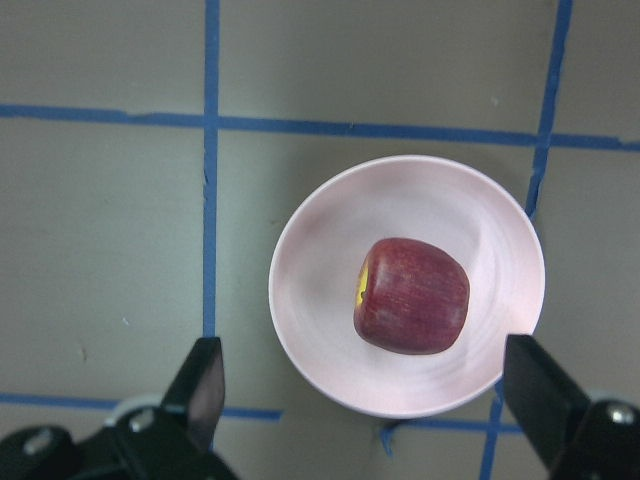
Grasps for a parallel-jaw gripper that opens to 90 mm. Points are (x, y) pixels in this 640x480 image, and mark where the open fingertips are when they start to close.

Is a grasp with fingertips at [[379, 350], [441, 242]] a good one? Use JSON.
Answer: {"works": true}

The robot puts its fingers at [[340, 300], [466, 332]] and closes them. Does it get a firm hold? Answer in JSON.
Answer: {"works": true}

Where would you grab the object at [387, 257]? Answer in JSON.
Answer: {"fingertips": [[347, 279], [473, 310]]}

